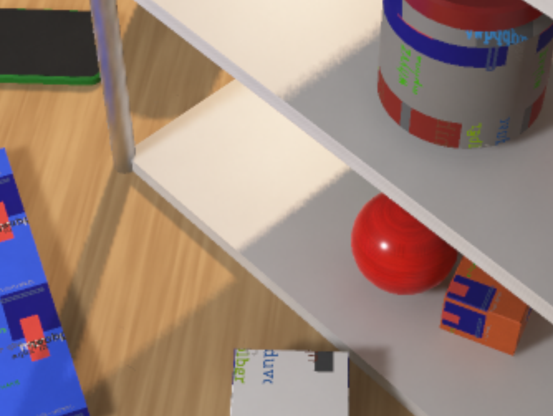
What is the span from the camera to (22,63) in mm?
961

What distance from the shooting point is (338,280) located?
0.835 m

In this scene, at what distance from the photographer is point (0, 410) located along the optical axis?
78.0 cm

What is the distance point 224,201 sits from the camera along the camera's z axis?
87.6 centimetres

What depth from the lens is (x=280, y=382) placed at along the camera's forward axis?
2.523 ft

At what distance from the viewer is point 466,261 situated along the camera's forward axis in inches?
31.52

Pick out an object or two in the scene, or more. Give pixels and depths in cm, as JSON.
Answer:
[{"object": "jar", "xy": [459, 50], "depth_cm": 61.5}]

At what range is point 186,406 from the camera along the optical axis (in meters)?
0.794

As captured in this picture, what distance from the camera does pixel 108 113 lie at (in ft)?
2.830

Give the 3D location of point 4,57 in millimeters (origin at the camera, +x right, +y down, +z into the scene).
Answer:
(-197, -109, 965)

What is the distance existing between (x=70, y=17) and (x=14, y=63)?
6.0cm

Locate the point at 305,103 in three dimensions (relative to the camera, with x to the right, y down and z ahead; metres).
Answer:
(0.015, -0.054, 0.695)
